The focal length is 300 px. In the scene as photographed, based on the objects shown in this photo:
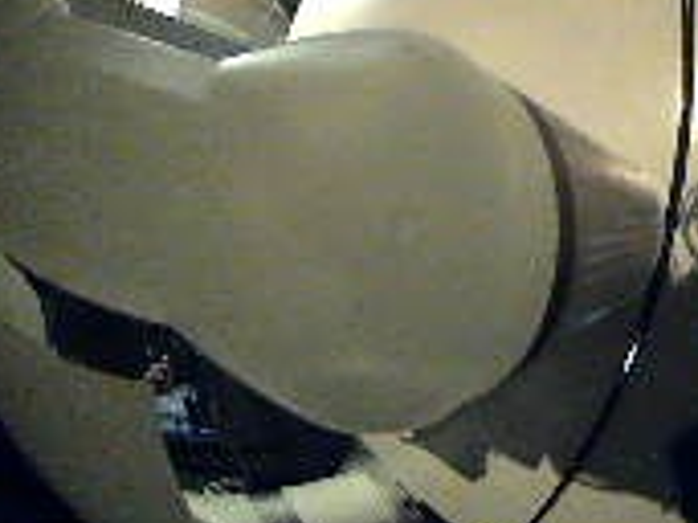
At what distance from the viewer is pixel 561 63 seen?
12.6 cm

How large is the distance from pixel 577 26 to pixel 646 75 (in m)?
0.060

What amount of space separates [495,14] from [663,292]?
0.227 metres

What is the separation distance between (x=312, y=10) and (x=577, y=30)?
0.674m

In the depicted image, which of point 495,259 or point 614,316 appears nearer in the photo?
point 495,259

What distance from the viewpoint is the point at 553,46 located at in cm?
12.8

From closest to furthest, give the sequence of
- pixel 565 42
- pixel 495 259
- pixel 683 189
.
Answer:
pixel 495 259
pixel 683 189
pixel 565 42

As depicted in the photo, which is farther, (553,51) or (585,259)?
(553,51)

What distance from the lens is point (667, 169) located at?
0.290ft

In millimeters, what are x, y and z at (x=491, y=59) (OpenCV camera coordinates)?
(99, -142, 172)

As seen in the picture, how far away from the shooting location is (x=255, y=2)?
2.981 m

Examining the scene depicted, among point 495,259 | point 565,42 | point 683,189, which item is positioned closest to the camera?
point 495,259

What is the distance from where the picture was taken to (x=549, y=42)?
13.0cm

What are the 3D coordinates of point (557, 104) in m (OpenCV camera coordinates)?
(0.119, -0.084, 0.134)

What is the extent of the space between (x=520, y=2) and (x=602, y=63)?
9.3 centimetres

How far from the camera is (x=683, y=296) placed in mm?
95

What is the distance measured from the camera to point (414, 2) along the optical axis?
0.254m

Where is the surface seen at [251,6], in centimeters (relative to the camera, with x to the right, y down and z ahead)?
(-150.2, -284.4, 302.9)

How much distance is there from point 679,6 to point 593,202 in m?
0.151

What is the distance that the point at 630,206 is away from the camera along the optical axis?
2.45 inches

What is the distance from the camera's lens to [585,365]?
0.140 meters

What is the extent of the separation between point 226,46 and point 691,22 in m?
1.846
